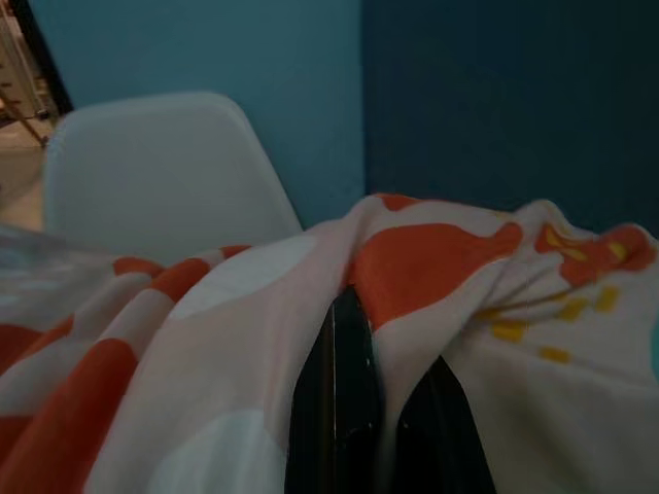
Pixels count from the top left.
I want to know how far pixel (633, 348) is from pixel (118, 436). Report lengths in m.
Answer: 0.119
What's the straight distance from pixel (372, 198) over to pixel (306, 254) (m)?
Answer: 0.037
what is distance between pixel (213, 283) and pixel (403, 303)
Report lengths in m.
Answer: 0.057
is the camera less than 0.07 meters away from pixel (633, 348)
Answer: No
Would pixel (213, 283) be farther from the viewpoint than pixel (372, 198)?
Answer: No
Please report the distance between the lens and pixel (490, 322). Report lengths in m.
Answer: 0.109
